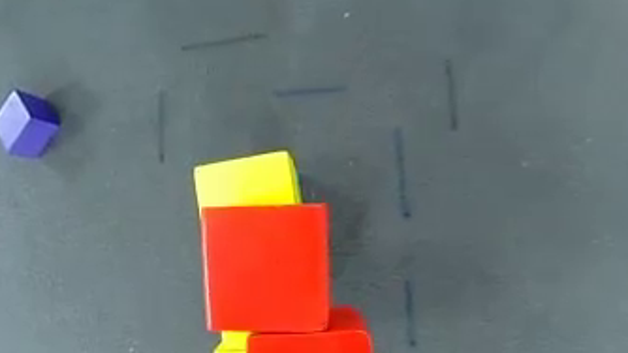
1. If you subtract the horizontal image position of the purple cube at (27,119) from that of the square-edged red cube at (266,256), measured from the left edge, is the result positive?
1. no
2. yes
2.
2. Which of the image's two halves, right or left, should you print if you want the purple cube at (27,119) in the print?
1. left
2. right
1.
